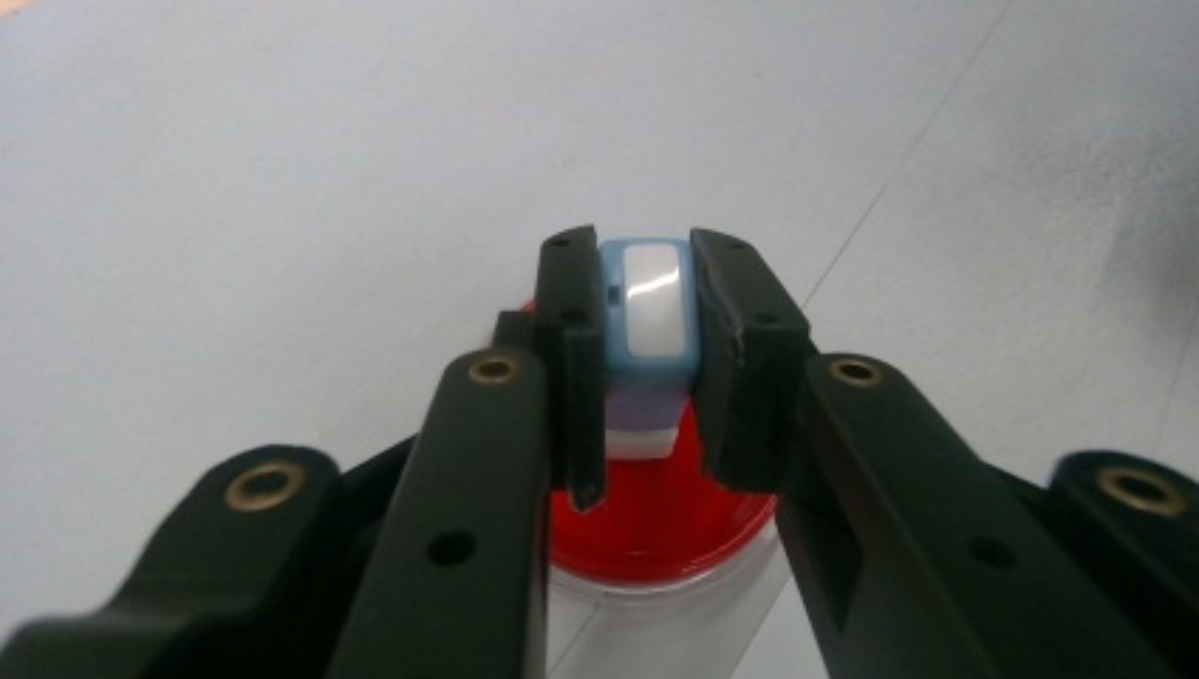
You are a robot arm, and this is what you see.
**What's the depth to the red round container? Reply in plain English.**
Seen from the camera, the red round container lies at a depth of 12.9 centimetres.

